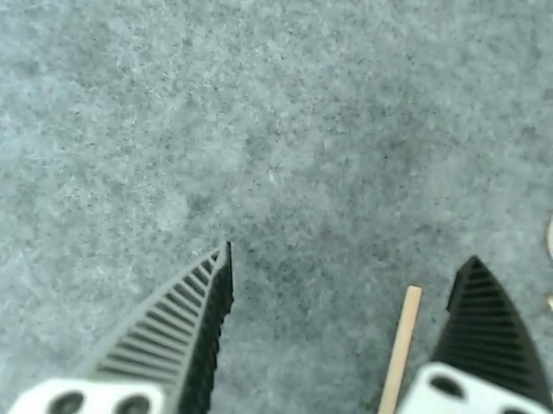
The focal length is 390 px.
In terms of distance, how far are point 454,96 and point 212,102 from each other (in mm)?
98

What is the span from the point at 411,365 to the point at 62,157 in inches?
6.09

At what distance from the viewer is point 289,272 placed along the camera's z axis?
15.2 cm

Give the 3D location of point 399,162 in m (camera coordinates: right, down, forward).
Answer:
(0.050, -0.019, 0.157)

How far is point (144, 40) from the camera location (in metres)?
0.143

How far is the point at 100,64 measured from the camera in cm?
14.1

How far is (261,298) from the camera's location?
151mm

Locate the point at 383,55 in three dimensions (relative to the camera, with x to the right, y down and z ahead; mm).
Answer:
(43, -62, 156)

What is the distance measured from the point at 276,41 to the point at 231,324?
11.0 cm

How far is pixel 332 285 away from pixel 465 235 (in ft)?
0.194

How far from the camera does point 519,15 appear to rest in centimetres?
16.5

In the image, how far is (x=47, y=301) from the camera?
141 millimetres

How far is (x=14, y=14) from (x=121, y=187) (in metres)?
0.071

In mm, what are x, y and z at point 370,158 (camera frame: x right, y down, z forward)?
(38, -21, 156)

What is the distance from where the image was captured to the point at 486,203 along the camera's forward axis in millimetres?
162

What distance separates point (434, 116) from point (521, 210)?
0.180 ft

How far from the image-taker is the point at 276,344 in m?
0.151

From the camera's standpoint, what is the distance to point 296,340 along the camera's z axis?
15.2 centimetres
